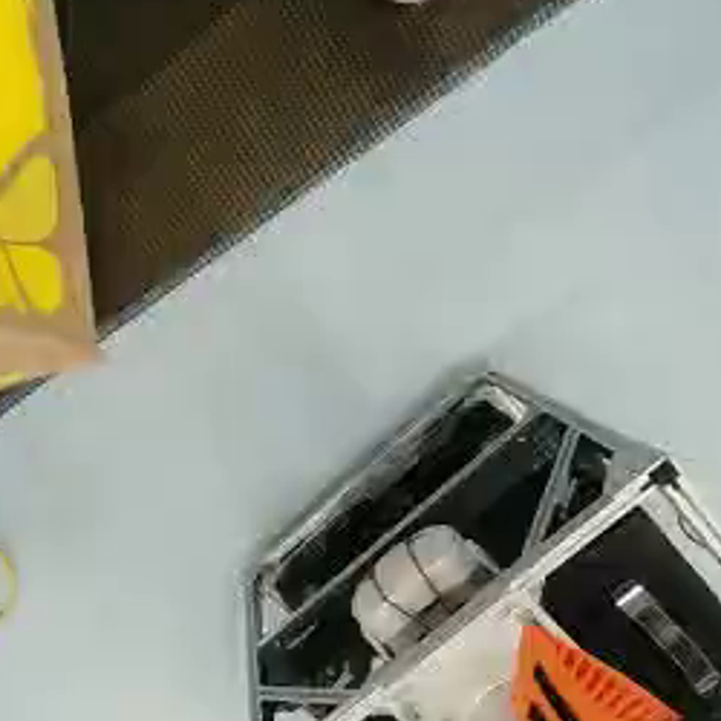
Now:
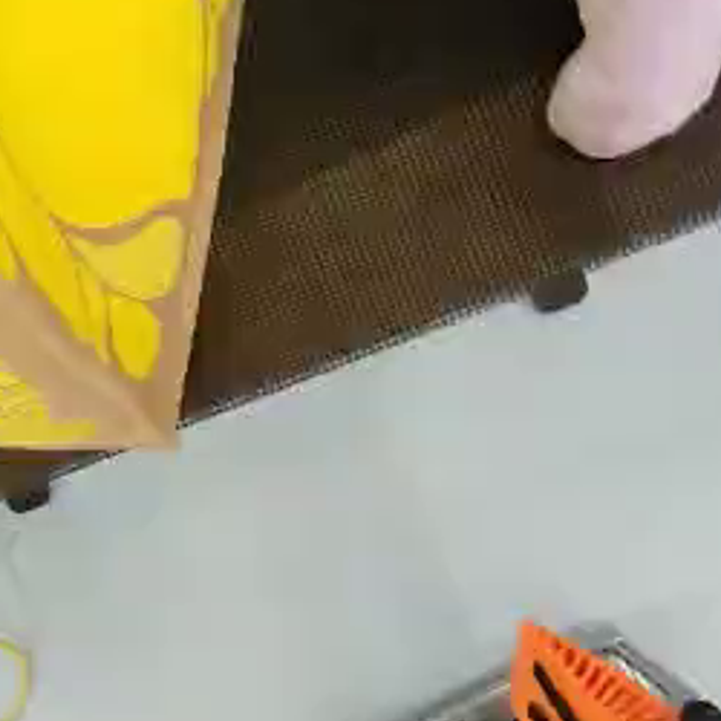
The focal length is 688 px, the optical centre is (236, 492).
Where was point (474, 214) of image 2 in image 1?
[310, 79]
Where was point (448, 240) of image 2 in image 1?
[292, 110]
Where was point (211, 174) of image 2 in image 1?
[59, 95]
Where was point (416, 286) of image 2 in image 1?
[274, 161]
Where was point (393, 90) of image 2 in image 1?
out of view
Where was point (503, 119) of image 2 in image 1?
out of view
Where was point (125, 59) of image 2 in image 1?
out of view
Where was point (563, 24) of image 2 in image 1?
out of view
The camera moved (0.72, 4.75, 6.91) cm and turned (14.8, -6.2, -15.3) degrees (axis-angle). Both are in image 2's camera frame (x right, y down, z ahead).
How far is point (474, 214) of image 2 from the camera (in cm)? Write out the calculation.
Same point in image 1: (310, 79)
Lens distortion: small
Without the rotation = (310, 79) rotated by (-14.8, 6.2, 15.3) degrees = (450, 324)
Shift in y = 324 − 214 = 110 px
Pixels from centre = 324 − 492 = -168 px
Depth = (focal length × move down − pixels from centre × move ahead) ÷ shift = (688 × 4.75 − (-168) × 6.91) ÷ 110 = (3268 − (-1160.88)) ÷ 110 = 4428.88 ÷ 110 = 40.3 cm
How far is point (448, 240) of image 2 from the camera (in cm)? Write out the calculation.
Same point in image 1: (292, 110)
Lens distortion: small
Without the rotation = (292, 110) rotated by (-14.8, 6.2, 15.3) degrees = (428, 345)
Shift in y = 345 − 240 = 105 px
Pixels from centre = 345 − 492 = -147 px
Depth = (focal length × move down − pixels from centre × move ahead) ÷ shift = (688 × 4.75 − (-147) × 6.91) ÷ 105 = (3268 − (-1015.77)) ÷ 105 = 4283.77 ÷ 105 = 40.8 cm
